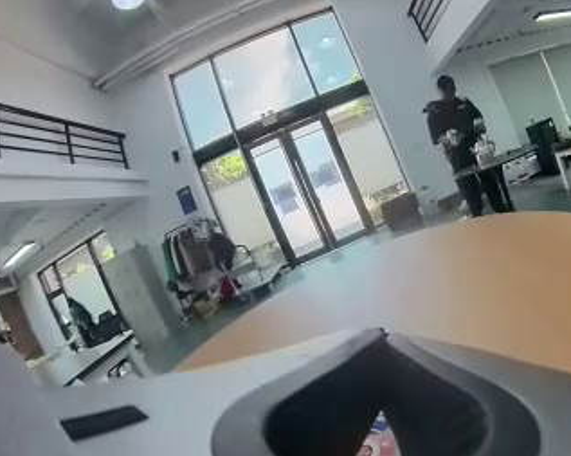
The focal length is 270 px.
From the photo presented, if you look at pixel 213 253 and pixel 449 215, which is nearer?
pixel 449 215

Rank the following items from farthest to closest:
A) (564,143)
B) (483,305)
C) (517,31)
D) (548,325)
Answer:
(517,31) > (564,143) > (483,305) > (548,325)

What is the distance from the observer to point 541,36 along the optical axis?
288.7 centimetres

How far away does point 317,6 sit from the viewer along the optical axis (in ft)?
13.45

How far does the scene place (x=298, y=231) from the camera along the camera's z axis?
4.94 meters

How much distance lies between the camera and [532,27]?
260.1 cm

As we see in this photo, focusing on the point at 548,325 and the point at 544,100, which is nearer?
the point at 548,325

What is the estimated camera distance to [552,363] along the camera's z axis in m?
0.16

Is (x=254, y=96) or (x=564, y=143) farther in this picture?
(x=254, y=96)

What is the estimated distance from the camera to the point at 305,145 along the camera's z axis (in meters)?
4.68

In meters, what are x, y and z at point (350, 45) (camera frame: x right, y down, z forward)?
(0.929, -3.148, 4.017)

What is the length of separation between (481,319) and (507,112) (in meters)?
5.27

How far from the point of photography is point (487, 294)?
0.31 metres

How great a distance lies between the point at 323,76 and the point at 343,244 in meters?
3.03

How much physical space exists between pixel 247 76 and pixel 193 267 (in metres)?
3.44

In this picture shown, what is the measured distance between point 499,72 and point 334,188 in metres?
3.84

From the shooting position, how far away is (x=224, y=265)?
4598 mm

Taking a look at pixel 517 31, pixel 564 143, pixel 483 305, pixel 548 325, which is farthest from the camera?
pixel 517 31

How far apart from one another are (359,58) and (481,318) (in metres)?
4.86

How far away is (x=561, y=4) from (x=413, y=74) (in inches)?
107.99

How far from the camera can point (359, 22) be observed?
3883mm

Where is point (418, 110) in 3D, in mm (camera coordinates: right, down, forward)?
(2129, -1978, 3869)

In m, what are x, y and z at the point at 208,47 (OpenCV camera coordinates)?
(-1.639, -3.217, 4.621)
